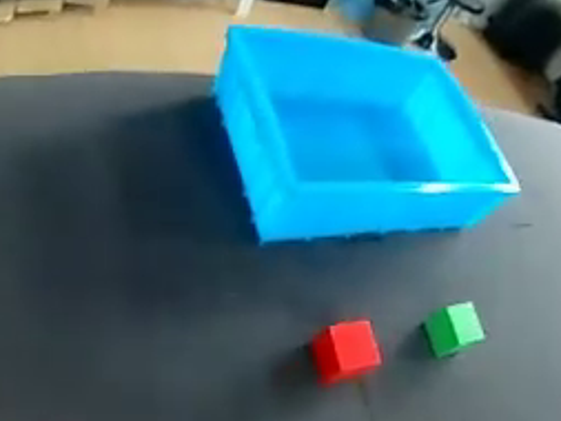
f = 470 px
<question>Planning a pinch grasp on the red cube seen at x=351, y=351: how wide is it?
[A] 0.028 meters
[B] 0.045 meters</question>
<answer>B</answer>
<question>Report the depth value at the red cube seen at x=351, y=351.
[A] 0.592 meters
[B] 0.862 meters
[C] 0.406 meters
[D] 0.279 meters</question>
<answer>D</answer>
